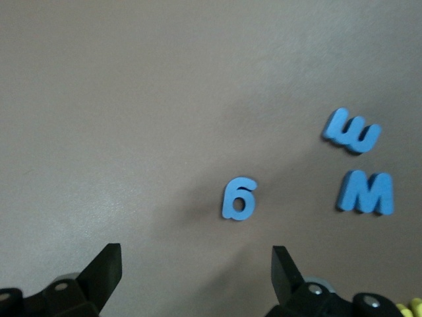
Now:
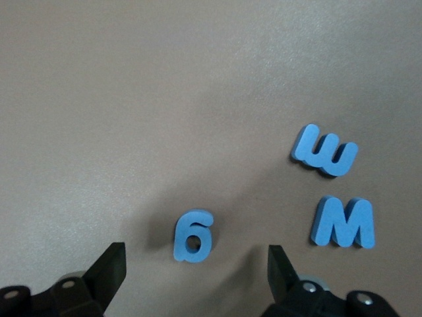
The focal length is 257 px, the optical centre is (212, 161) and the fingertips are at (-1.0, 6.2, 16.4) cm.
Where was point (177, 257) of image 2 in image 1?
[225, 215]
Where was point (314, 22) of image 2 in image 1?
[346, 24]
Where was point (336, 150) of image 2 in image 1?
[362, 131]
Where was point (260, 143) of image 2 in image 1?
[296, 124]
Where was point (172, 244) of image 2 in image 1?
[221, 205]
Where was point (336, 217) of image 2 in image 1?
[360, 187]
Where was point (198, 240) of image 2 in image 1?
[243, 202]
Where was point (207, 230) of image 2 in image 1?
[251, 193]
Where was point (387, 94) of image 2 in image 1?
[407, 85]
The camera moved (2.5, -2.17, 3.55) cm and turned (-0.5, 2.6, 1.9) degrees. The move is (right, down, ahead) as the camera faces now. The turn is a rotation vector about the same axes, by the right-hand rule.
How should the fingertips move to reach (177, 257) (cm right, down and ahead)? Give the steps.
Same point in image 1: (225, 215)
Lens distortion: small
Corrected for the turn = (225, 215) rotated by (0.5, -2.6, -1.9) degrees = (215, 212)
Disparity in y = 212 − 257 = -45 px
Pixels from centre = 212 − 161 = 51 px
Depth = (focal length × move down − pixels from centre × move ahead) ÷ disparity = (257 × (-2.17) − 51 × 3.55) ÷ (-45) = (-557.69 − 181.05) ÷ (-45) = -738.74 ÷ (-45) = 16.4 cm
Right of the camera = (x − centre x) × depth ÷ focal length = (177 − 212) × 16.4 ÷ 257 = -2.2 cm
Down from the camera = (y − centre y) × depth ÷ focal length = (257 − 161) × 16.4 ÷ 257 = 6.1 cm
From the fingertips = (right, down, depth) − fingertips = (-2.2, 6.1, 16.4) − (-1.0, 6.2, 16.4) = (-1.2, -0.1, 0.0) cm
If I closed now, would that point be between the fingertips? yes
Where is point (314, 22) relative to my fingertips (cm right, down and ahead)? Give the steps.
Same point in image 1: (346, 24)
Lens distortion: small
Corrected for the turn = (346, 24) rotated by (0.5, -2.6, -1.9) degrees = (328, 20)
Disparity in x = 328 − 314 = 14 px
Pixels from centre = 328 − 212 = 116 px
Depth = (focal length × move right − pixels from centre × move ahead) ÷ disparity = (257 × 2.5 − 116 × 3.55) ÷ 14 = (642.5 − 411.8) ÷ 14 = 230.7 ÷ 14 = 16.5 cm
Right of the camera ≈ 6.6 cm
Down from the camera ≈ -9.1 cm
From the fingertips = (right, down, depth) − fingertips = (6.6, -9.1, 16.5) − (-1.0, 6.2, 16.4) = (7.6, -15.3, 0.1) cm
If I closed now, would that point be between the fingertips? no
